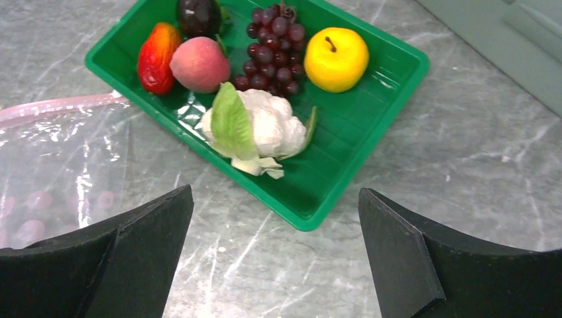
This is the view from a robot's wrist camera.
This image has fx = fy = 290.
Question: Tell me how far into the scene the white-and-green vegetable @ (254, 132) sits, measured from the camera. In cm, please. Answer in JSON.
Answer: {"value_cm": 26.4}

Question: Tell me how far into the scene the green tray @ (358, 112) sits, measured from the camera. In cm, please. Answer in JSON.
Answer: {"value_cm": 37.8}

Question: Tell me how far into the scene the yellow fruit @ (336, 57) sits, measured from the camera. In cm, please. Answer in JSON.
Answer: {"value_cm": 33.4}

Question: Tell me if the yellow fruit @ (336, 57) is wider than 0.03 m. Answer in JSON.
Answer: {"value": true}

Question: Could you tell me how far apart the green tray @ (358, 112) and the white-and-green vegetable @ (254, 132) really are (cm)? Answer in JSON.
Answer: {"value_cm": 17.2}

